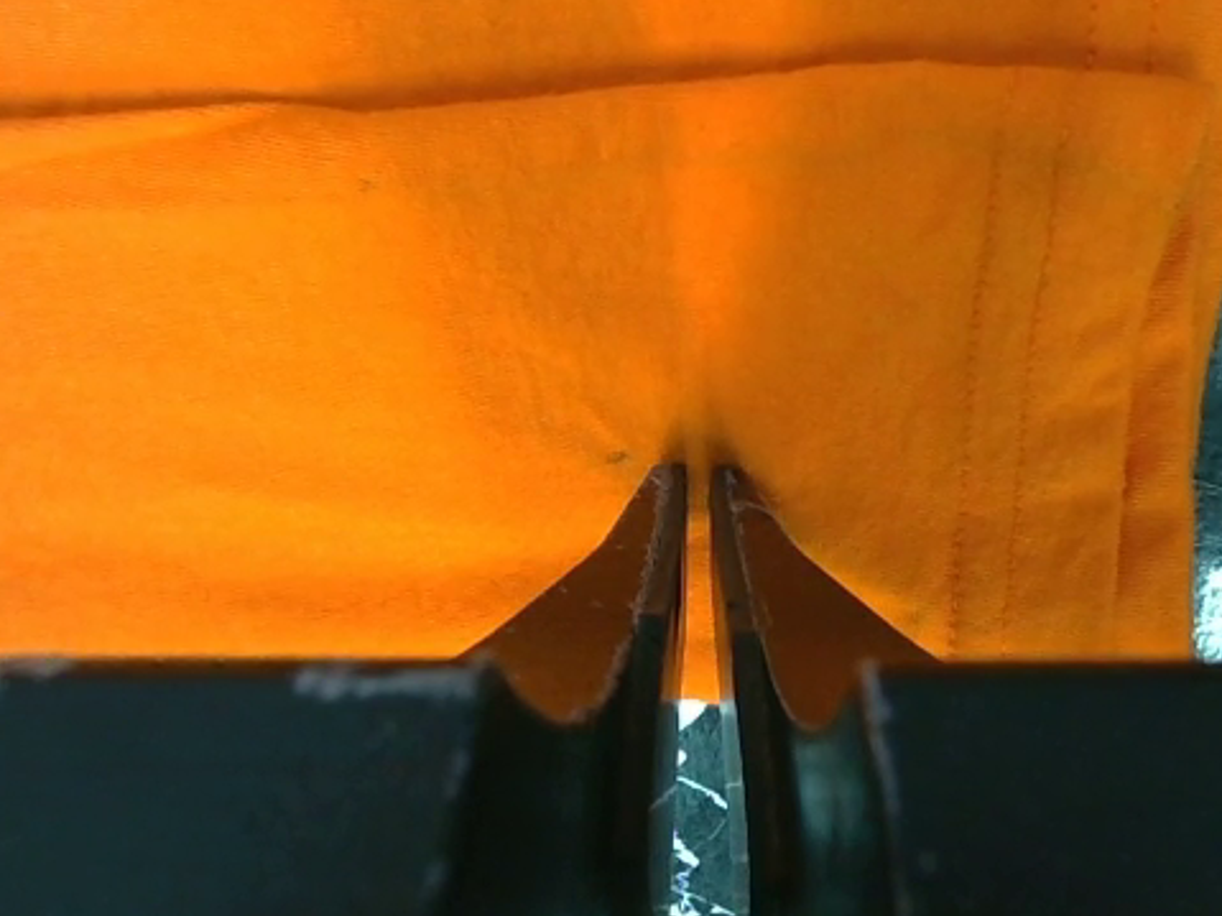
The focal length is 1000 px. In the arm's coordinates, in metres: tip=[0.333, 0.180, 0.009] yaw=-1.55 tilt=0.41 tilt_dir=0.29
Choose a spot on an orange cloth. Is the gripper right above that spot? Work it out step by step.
Orange cloth: at (412, 141)
Spot straight below the gripper: (698, 487)
Error right in the image ≈ -0.037 m
Error up in the image ≈ 0.052 m
Image right, in the arm's axes = (cos(yaw), sin(yaw)) = (cos(-1.55), sin(-1.55)) = (0.021, -1.000)
Image up, in the arm's axes = (-sin(yaw), cos(yaw)) = (1.000, 0.021)
Move = error right * image right + error up * image up = -0.037 * (0.021, -1.000) + 0.052 * (1.000, 0.021) = (0.051, 0.038) m
Target = tip + move = (0.333, 0.180) + (0.051, 0.038) = (0.384, 0.218) m
Distance to move = sqrt(0.051^2 + 0.038^2) = 0.064 m
Lined up (within 0.02 m)? 0.064 >= 0.02, so no
